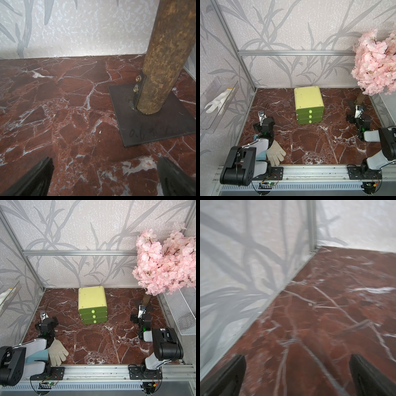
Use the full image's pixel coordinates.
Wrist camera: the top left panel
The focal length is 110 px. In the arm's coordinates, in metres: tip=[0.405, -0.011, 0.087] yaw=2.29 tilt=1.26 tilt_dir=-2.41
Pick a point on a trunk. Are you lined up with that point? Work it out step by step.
Trunk: at (169, 58)
Spot straight below the gripper: (107, 183)
Offset right in the picture ≈ 0.081 m
Offset up in the picture ≈ 0.099 m
Picture right, in the arm's axes = (cos(yaw), sin(yaw)) = (cos(2.29), sin(2.29)) = (-0.659, 0.752)
Picture up, in the arm's axes = (-sin(yaw), cos(yaw)) = (-0.752, -0.659)
Move = offset right × picture right + offset up × picture up = 0.081 × (-0.659, 0.752) + 0.099 × (-0.752, -0.659) = (-0.128, -0.004) m
Target = tip + move = (0.405, -0.011) + (-0.128, -0.004) = (0.277, -0.015) m
Distance to move = √((-0.128)² + (-0.004)²) = 0.128 m
Lined up (within 0.02 m)? 0.128 ≥ 0.02, so no
